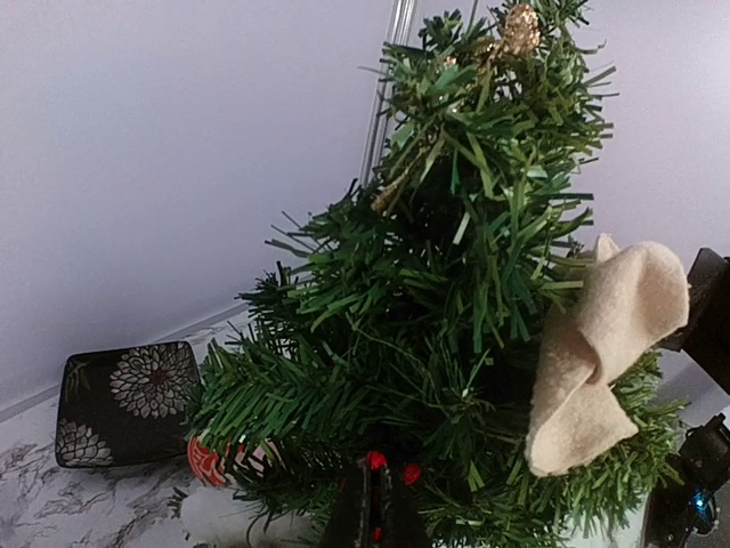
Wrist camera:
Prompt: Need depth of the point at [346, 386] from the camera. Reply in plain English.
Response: Measured from the camera, the point at [346, 386] is 14 cm away.

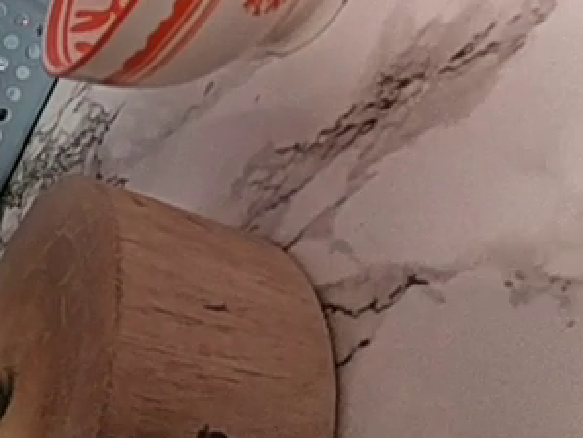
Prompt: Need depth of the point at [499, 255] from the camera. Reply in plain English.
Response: Measured from the camera, the point at [499, 255] is 11 cm away.

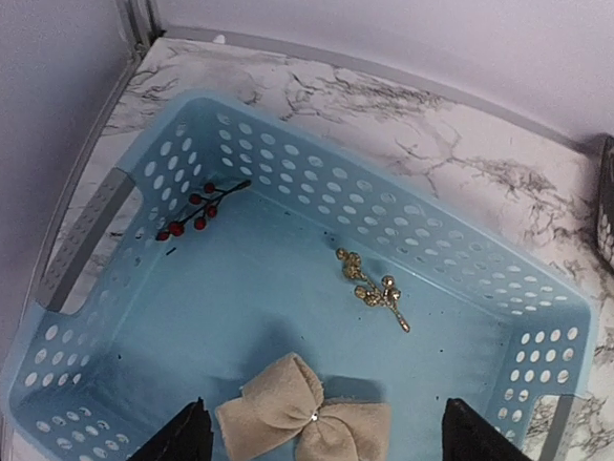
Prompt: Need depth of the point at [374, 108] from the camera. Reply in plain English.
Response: Measured from the camera, the point at [374, 108] is 30 cm away.

